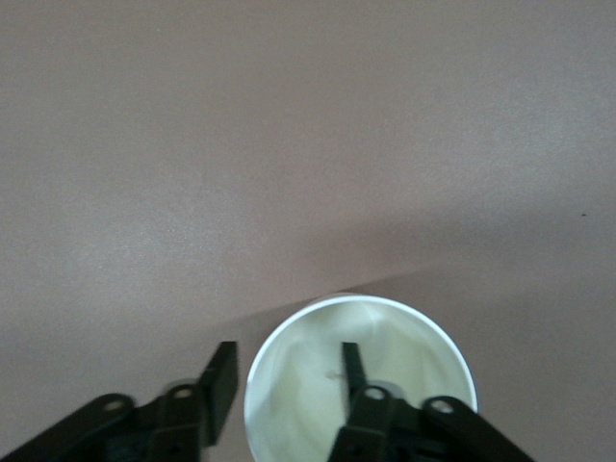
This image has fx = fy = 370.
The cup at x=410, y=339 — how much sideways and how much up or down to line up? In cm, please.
right: 5.9 centimetres; up: 1.0 centimetres
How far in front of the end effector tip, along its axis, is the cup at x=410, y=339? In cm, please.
1.8 centimetres
